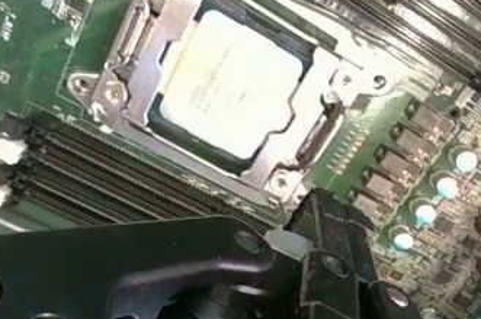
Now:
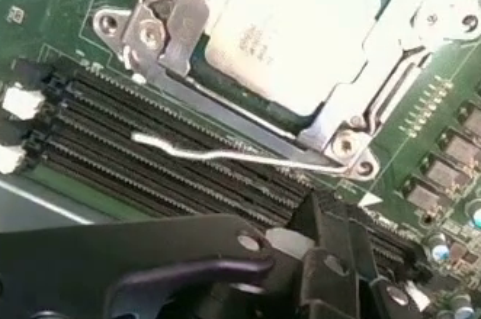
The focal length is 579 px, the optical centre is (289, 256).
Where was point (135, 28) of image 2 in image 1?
[102, 88]
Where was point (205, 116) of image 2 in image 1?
[163, 158]
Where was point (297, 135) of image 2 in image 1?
[239, 175]
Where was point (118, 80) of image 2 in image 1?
[89, 129]
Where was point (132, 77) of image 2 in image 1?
[101, 127]
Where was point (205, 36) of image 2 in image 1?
[160, 95]
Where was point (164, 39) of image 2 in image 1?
[126, 98]
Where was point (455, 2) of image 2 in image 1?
[365, 65]
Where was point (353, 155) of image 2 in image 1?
[289, 190]
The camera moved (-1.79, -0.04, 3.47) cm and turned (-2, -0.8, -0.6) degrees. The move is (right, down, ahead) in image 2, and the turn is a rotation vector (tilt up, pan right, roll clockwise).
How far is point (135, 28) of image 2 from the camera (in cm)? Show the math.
In image 1: (102, 88)
Lens distortion: small
Corrected for the turn = (102, 88) rotated by (2, 0.8, 0.6) degrees = (111, 65)
Disparity in y = 65 - 28 = 37 px
Pixels from centre = 65 - 256 = -191 px
Depth = (focal length * move down - pixels from centre * move ahead) / disparity = (579 * (-0.04) - (-191) * 3.47) / 37 = (-23.16 - (-662.77)) / 37 = 639.61 / 37 = 17.3 cm
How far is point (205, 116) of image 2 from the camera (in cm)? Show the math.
In image 1: (163, 158)
Lens distortion: small
Corrected for the turn = (163, 158) rotated by (2, 0.8, 0.6) degrees = (172, 136)
Disparity in x = 172 - 205 = -33 px
Pixels from centre = 172 - 289 = -117 px
Depth = (focal length * move right - pixels from centre * move ahead) / disparity = (579 * (-1.79) - (-117) * 3.47) / (-33) = (-1036.41 - (-405.99)) / (-33) = -630.42 / (-33) = 19.1 cm
